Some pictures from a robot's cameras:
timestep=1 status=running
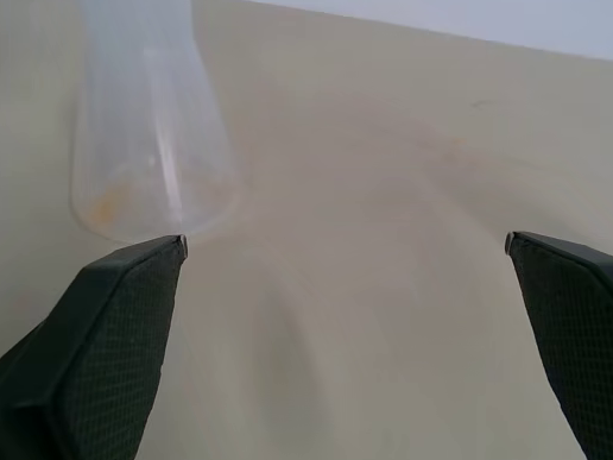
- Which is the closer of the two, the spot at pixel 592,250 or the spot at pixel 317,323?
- The spot at pixel 592,250
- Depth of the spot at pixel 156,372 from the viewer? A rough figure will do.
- 9 centimetres
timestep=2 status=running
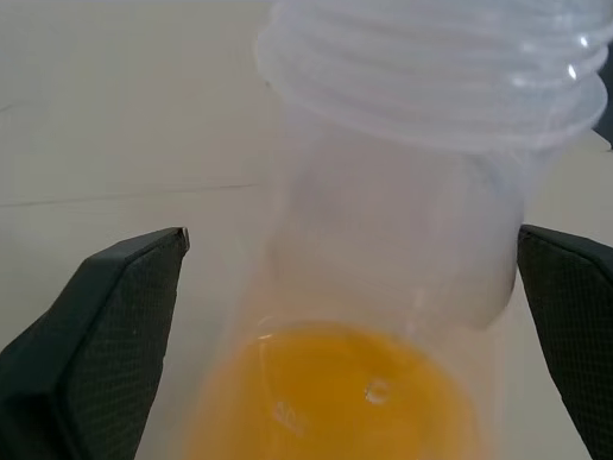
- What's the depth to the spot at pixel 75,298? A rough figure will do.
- 7 centimetres
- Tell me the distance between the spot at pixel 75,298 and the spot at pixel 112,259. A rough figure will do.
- 1 centimetre
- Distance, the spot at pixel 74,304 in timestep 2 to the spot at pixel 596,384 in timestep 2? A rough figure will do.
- 8 centimetres
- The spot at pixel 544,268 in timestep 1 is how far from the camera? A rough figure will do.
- 8 centimetres
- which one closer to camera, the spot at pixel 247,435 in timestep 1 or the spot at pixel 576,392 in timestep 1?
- The spot at pixel 576,392 in timestep 1
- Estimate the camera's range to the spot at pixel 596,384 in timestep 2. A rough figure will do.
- 7 centimetres
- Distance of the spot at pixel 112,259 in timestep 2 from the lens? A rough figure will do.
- 8 centimetres
